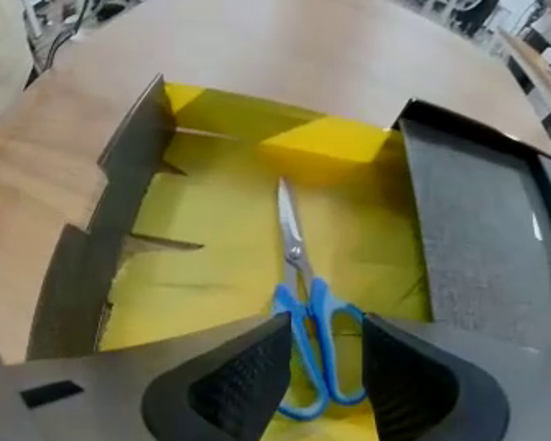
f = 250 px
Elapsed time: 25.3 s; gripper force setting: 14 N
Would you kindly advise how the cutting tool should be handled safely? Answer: Keep the blades closed and avoid the tip
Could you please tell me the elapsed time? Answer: 25.3 s
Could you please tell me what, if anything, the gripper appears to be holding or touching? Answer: The gripper's black fingers are around the blue handles, but it isn't clear whether they are touching them.
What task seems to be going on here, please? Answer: Possibly picking up or placing an item
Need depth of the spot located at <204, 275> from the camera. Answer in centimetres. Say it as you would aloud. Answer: Sixteen centimetres
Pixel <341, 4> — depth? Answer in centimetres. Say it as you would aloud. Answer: Thirty-six centimetres
